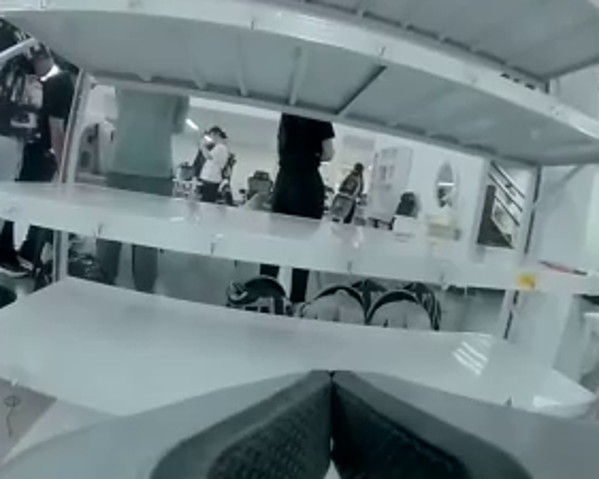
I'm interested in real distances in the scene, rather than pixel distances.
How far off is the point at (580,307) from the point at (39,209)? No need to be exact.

around 229 centimetres

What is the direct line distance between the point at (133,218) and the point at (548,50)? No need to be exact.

around 154 centimetres

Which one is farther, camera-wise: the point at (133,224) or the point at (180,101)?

the point at (180,101)

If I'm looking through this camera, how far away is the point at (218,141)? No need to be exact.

around 490 centimetres

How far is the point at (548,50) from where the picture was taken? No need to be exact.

around 94 centimetres

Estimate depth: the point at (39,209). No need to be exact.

around 53 centimetres

